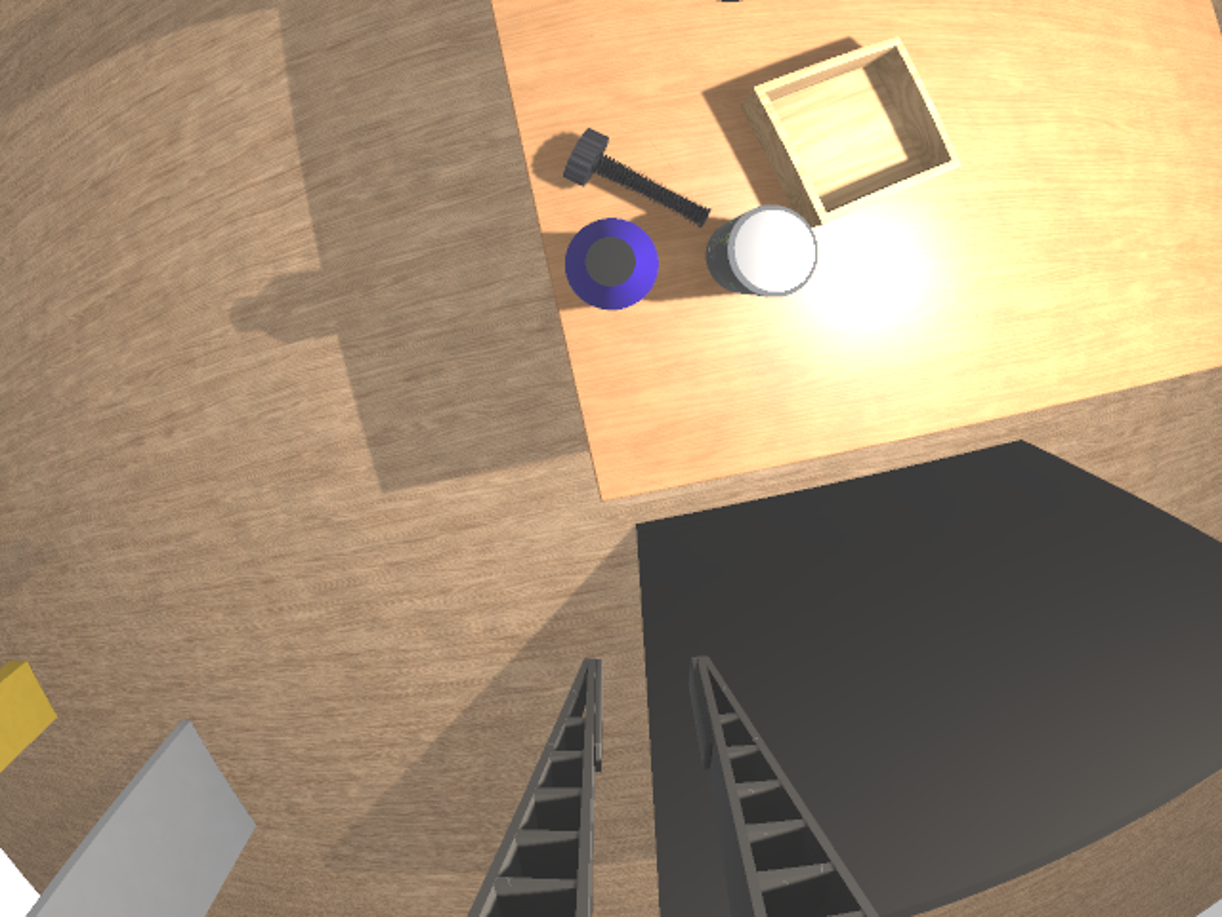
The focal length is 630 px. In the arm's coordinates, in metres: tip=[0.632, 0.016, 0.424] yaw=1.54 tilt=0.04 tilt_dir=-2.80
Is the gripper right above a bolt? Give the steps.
Bolt: at (606, 167)
Spot straight below the gripper: (627, 401)
Offset right in the picture ≈ -0.016 m
Offset up in the picture ≈ 0.205 m
Picture right, in the arm's axes = (cos(yaw), sin(yaw)) = (cos(1.54), sin(1.54)) = (0.031, 1.000)
Picture up, in the arm's axes = (-sin(yaw), cos(yaw)) = (-1.000, 0.031)
Move = offset right · picture right + offset up · picture up = -0.016 · (0.031, 1.000) + 0.205 · (-1.000, 0.031) = (-0.205, -0.010) m
Target = tip + move = (0.632, 0.016) + (-0.205, -0.010) = (0.427, 0.006) m
Distance to move = √((-0.205)² + (-0.010)²) = 0.205 m
Lined up (within 0.02 m)? 0.205 ≥ 0.02, so no
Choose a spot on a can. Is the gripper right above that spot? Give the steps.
Can: at (762, 253)
Spot straight below the gripper: (627, 401)
Offset right in the picture ≈ 0.093 m
Offset up in the picture ≈ 0.128 m
Picture right, in the arm's axes = (cos(yaw), sin(yaw)) = (cos(1.54), sin(1.54)) = (0.031, 1.000)
Picture up, in the arm's axes = (-sin(yaw), cos(yaw)) = (-1.000, 0.031)
Move = offset right · picture right + offset up · picture up = 0.093 · (0.031, 1.000) + 0.128 · (-1.000, 0.031) = (-0.125, 0.097) m
Target = tip + move = (0.632, 0.016) + (-0.125, 0.097) = (0.507, 0.113) m
Distance to move = √((-0.125)² + 0.097²) = 0.158 m
Lined up (within 0.02 m)? 0.158 ≥ 0.02, so no
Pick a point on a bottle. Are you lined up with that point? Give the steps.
Bottle: at (611, 264)
Spot straight below the gripper: (627, 401)
Offset right in the picture ≈ -0.011 m
Offset up in the picture ≈ 0.118 m
Picture right, in the arm's axes = (cos(yaw), sin(yaw)) = (cos(1.54), sin(1.54)) = (0.031, 1.000)
Picture up, in the arm's axes = (-sin(yaw), cos(yaw)) = (-1.000, 0.031)
Move = offset right · picture right + offset up · picture up = -0.011 · (0.031, 1.000) + 0.118 · (-1.000, 0.031) = (-0.118, -0.007) m
Target = tip + move = (0.632, 0.016) + (-0.118, -0.007) = (0.514, 0.009) m
Distance to move = √((-0.118)² + (-0.007)²) = 0.118 m
Lined up (within 0.02 m)? 0.118 ≥ 0.02, so no
